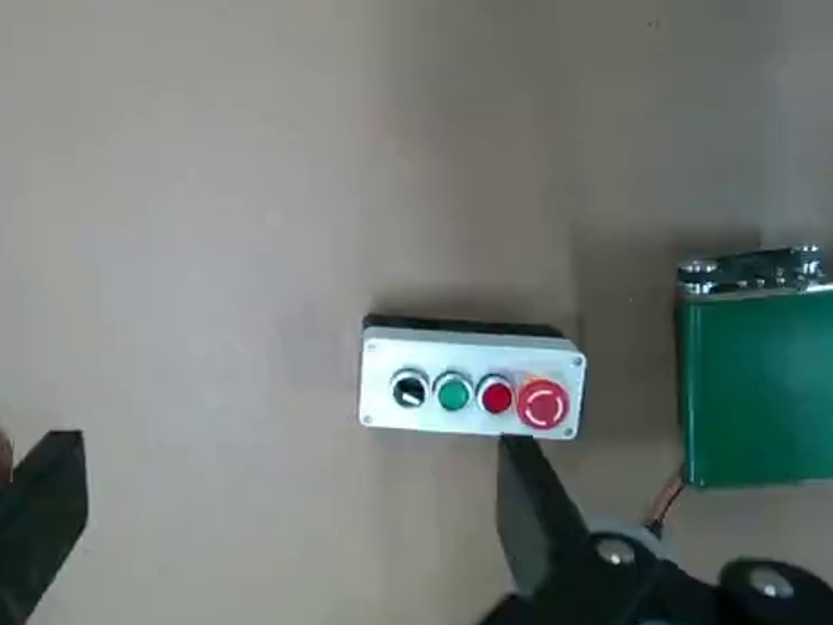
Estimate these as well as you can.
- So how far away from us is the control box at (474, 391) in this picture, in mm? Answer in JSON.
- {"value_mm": 534}
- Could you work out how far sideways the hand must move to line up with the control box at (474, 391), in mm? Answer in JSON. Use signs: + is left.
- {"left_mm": -109}
